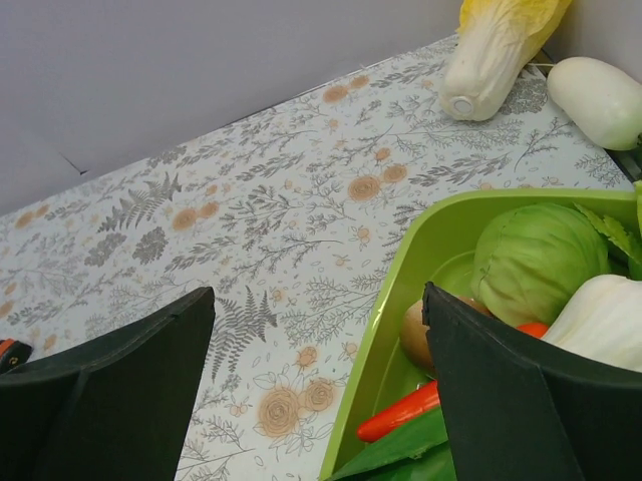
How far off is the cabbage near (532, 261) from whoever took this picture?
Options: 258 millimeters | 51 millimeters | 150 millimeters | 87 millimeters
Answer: 258 millimeters
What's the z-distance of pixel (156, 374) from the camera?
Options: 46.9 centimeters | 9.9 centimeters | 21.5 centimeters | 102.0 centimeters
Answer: 9.9 centimeters
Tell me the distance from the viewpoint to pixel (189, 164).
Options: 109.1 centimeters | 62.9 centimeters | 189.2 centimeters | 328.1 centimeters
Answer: 62.9 centimeters
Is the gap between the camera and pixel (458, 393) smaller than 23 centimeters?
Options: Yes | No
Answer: Yes
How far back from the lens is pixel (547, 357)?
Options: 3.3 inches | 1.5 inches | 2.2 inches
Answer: 3.3 inches
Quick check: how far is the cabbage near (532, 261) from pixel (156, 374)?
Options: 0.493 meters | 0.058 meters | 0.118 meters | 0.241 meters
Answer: 0.241 meters
